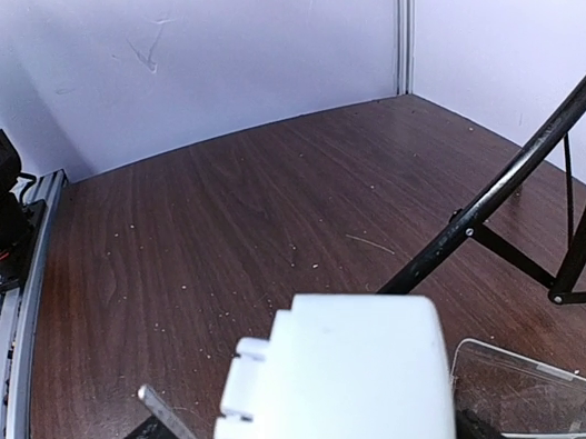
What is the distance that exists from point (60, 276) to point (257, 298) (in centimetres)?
23.8

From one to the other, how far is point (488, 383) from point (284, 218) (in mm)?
271

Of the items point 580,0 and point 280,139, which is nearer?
point 580,0

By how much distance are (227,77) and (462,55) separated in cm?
43.1

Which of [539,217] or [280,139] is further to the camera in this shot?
[280,139]

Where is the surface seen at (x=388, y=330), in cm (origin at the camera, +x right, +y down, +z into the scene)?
(1.5, 1.7, 5.5)

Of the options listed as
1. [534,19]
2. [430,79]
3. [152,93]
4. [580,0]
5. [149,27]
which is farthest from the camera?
[430,79]

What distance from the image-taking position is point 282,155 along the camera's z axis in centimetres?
54.7

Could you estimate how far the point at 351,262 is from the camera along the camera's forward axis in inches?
13.83

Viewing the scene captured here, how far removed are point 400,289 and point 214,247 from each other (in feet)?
0.761

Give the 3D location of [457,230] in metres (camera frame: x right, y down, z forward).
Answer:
(0.089, 0.006, 0.190)

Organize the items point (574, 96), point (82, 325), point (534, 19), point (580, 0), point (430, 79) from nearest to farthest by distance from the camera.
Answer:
point (574, 96)
point (82, 325)
point (580, 0)
point (534, 19)
point (430, 79)

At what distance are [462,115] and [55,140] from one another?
2.470 feet

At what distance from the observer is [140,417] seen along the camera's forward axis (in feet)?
0.774

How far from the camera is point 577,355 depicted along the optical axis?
0.759 feet

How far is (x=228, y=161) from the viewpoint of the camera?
0.546 meters

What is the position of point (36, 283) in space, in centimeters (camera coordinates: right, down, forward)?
(-29.8, 7.1, 36.4)

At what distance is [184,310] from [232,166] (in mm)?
264

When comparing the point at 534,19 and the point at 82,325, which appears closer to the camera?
the point at 82,325

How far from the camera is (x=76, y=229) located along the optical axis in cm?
44.4

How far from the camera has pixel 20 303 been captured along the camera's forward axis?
34.4 cm

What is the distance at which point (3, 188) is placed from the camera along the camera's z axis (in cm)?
36.4

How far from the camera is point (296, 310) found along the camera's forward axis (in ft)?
0.200
